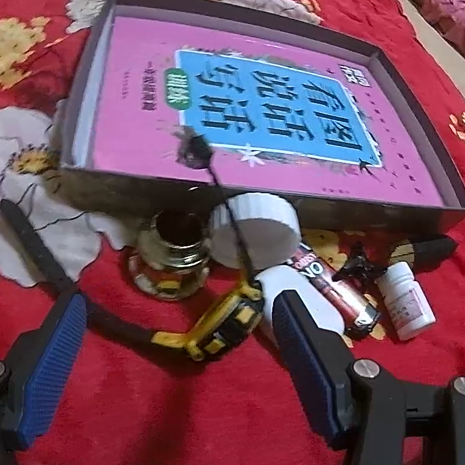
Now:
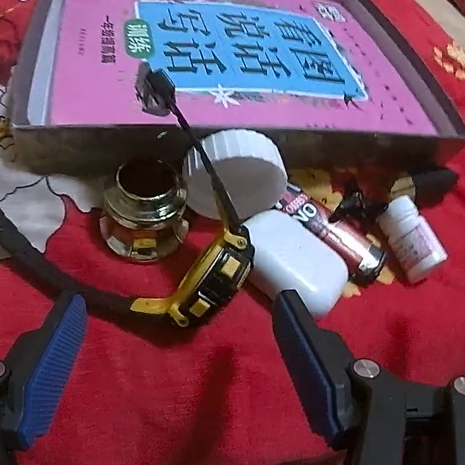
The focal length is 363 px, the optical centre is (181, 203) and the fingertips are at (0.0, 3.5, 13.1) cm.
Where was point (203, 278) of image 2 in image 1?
[220, 322]
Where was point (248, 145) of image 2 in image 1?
[270, 209]
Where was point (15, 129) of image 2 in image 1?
[63, 168]
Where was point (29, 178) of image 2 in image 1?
[70, 212]
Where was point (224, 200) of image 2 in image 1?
[244, 255]
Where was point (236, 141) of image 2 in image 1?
[260, 204]
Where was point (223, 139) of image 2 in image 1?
[248, 201]
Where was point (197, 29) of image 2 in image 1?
[232, 85]
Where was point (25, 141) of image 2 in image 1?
[71, 179]
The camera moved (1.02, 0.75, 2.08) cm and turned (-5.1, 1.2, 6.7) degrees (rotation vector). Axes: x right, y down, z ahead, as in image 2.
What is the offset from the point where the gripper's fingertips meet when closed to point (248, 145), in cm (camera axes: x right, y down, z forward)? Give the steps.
In image 1: (270, 209)
Lens distortion: small
Without the rotation = (270, 209) rotated by (5.1, -1.2, -6.7) degrees = (261, 167)
Shift in y = 167 - 145 = 22 px
Pixels from centre = 167 - 203 = -36 px
Depth = (focal length * move down - pixels from centre * move ahead) / shift = (363 * 0.75 - (-36) * 2.08) / 22 = (272.25 - (-74.88)) / 22 = 347.13 / 22 = 15.8 cm
Right of the camera = (x - centre x) * depth / focal length = (248 - 181) * 15.8 / 363 = 2.9 cm
Down from the camera = (y - centre y) * depth / focal length = (145 - 203) * 15.8 / 363 = -2.5 cm
Offset = (right, down, depth) - fingertips = (2.9, -2.5, 15.8) - (0.0, 3.5, 13.1) = (2.9, -6.0, 2.7) cm
Is that point where the fingertips would close? no
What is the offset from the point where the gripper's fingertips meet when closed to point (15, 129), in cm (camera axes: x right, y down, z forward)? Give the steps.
In image 1: (63, 168)
Lens distortion: too large to triangulate
Depth by eye: about 14.6 cm
Right of the camera: about -7.3 cm
Down from the camera: about -3.2 cm
Offset = (right, down, depth) - fingertips = (-7.3, -3.2, 14.6) - (0.0, 3.5, 13.1) = (-7.3, -6.7, 1.5) cm
Is that point where the fingertips would close? no
